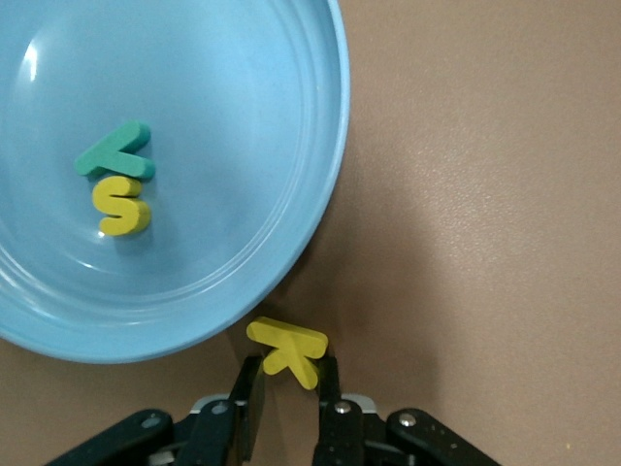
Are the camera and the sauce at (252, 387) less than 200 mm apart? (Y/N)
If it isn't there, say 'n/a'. n/a
Looking at this photo, what's the depth of the blue plate at (212, 116)? If it isn't there, say 'n/a'. 156 mm.
Report the depth value at point (23, 325). Close to 153 mm.
Checking: how far is point (46, 41) from point (506, 367)? Around 239 mm.
